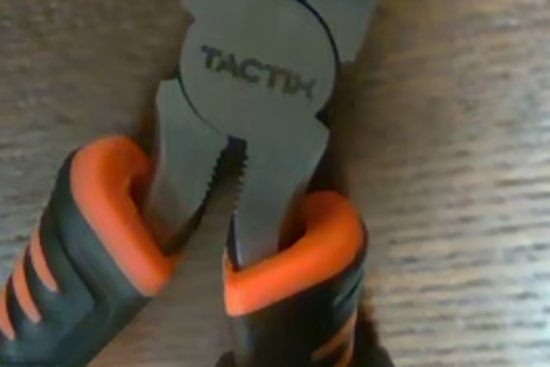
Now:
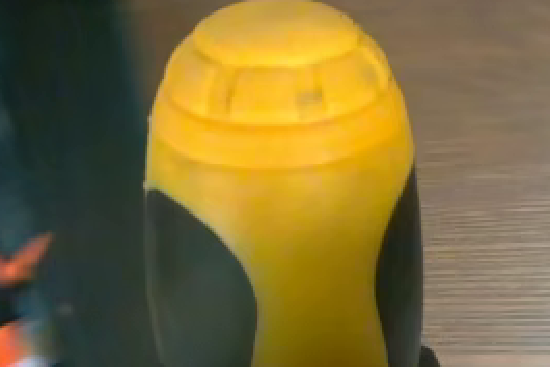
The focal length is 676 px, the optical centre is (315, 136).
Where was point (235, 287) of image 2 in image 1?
moved
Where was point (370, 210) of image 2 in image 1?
moved
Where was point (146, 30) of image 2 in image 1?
out of view
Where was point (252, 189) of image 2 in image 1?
moved
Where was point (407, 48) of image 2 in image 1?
out of view
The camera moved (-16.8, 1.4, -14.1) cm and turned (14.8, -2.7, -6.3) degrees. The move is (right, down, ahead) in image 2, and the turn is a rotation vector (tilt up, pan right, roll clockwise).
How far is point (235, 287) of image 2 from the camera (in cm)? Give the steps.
In image 1: it moved, so can't triangulate
Estimated depth ≈ 6.1 cm
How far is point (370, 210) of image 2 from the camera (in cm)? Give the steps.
In image 1: it moved, so can't triangulate
Estimated depth ≈ 6.2 cm
